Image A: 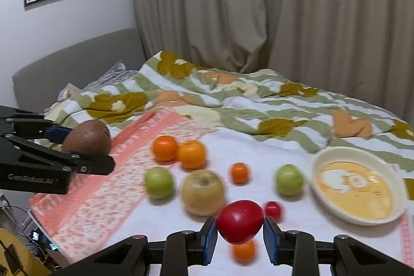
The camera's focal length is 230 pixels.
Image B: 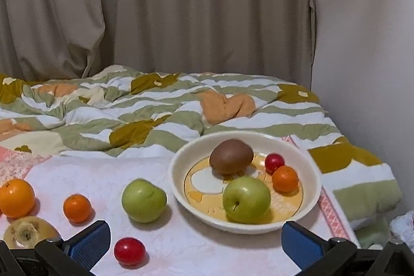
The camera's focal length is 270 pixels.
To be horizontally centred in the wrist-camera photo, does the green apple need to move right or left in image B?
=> right
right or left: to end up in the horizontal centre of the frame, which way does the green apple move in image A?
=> left
